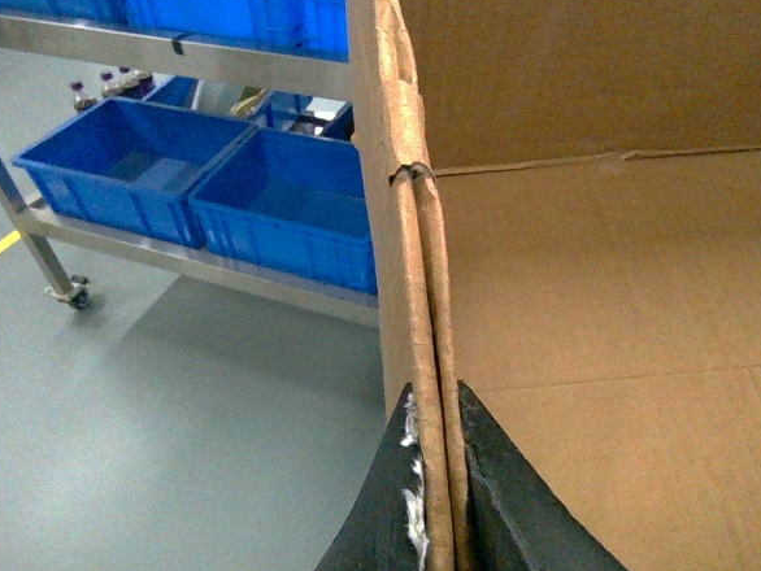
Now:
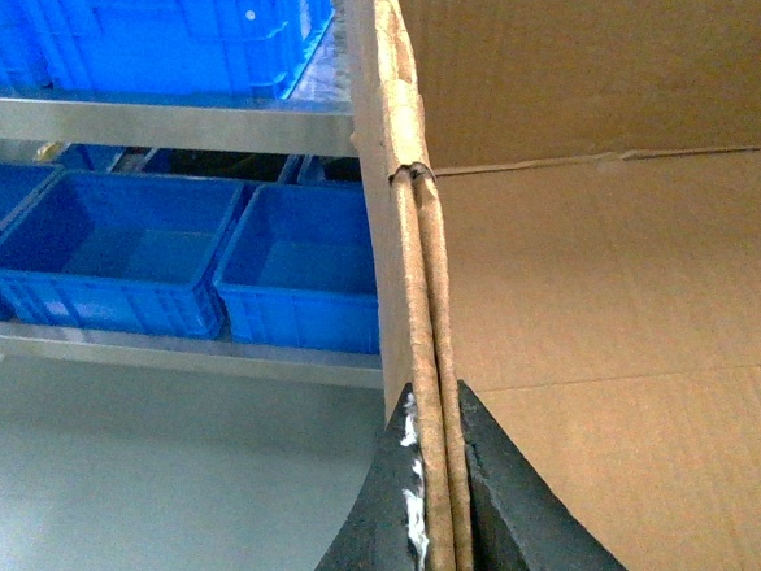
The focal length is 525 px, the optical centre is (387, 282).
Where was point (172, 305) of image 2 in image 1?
[342, 257]
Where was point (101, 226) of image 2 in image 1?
[275, 180]
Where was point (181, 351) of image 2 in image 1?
[339, 300]
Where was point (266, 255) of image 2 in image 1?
hidden
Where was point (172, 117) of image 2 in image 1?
hidden
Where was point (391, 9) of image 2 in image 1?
moved
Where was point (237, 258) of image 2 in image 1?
hidden
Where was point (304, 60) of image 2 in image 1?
hidden
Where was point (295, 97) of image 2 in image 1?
hidden
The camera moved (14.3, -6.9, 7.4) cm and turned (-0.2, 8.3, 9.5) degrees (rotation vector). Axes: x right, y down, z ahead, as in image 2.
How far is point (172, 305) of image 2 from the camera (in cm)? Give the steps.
Match in image 1: (342, 257)
Lens distortion: small
With the camera's turn undone = (342, 257) rotated by (0.2, -8.3, -9.5) degrees = (260, 269)
Disparity in x = 260 - 172 = 88 px
Pixels from centre = 260 - 387 = -127 px
Depth = (focal length * move right - pixels from centre * move ahead) / disparity = (525 * 14.3 - (-127) * 7.4) / 88 = (7507.5 - (-939.8)) / 88 = 8447.3 / 88 = 96.0 cm
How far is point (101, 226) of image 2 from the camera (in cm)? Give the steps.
Match in image 1: (275, 180)
Lens distortion: small
With the camera's turn undone = (275, 180) rotated by (0.2, -8.3, -9.5) degrees = (176, 201)
Disparity in x = 176 - 101 = 75 px
Pixels from centre = 176 - 387 = -211 px
Depth = (focal length * move right - pixels from centre * move ahead) / disparity = (525 * 14.3 - (-211) * 7.4) / 75 = (7507.5 - (-1561.4)) / 75 = 9068.9 / 75 = 120.9 cm
